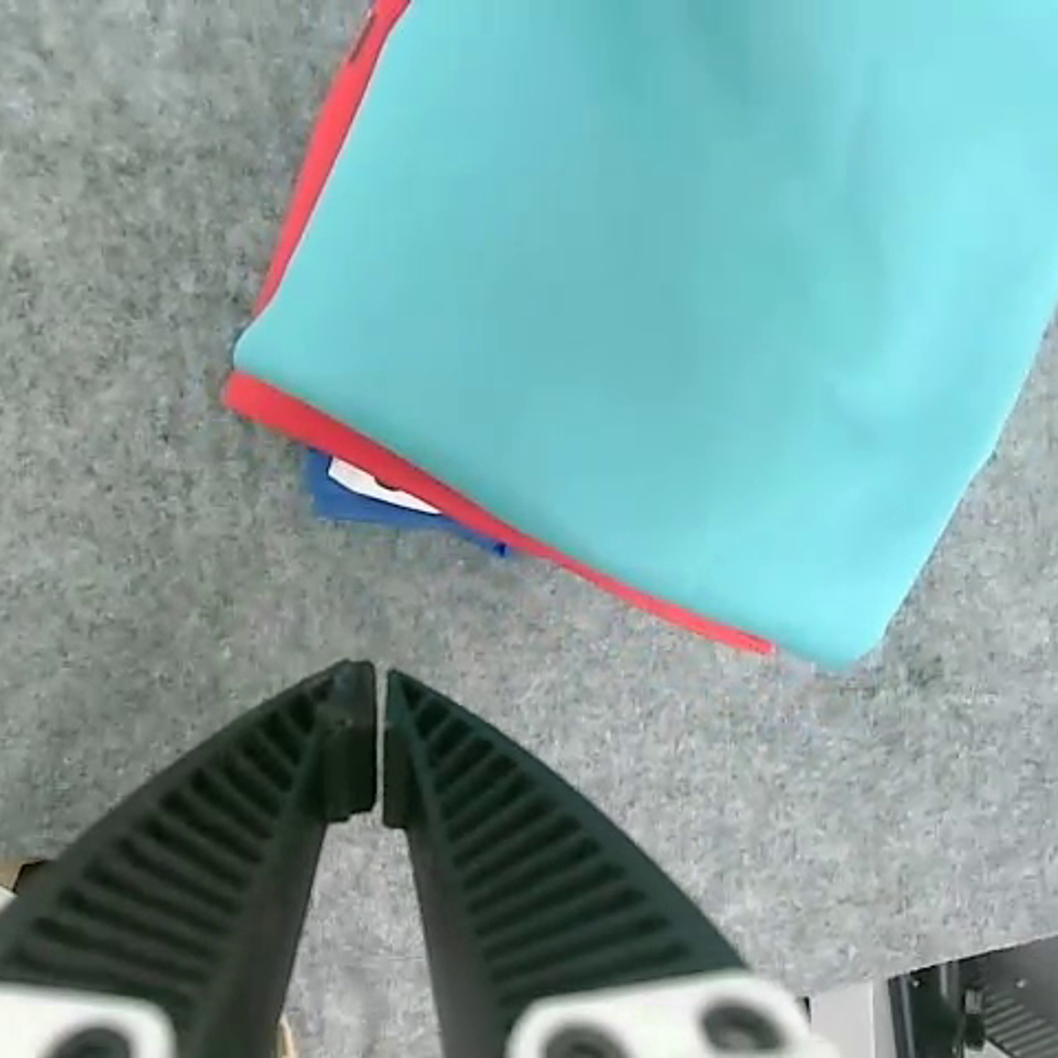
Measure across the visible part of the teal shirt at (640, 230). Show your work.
Actual size ≈ 15.2 cm
Edge pixels: (317, 126), (1032, 356)
Size in pixels = √((1032 - 317)² + (356 - 126)²) = 751 px
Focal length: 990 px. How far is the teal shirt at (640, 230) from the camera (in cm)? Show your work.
Depth = focal length × actual size / size in pixels = 990 × 15.2 / 751 = 20.0 cm
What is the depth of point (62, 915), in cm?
8.6
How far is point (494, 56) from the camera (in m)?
0.192
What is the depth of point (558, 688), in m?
0.287
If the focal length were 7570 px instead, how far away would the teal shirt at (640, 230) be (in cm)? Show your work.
Depth = focal length × actual size / size in pixels = 7570 × 15.2 / 751 = 153.2 cm
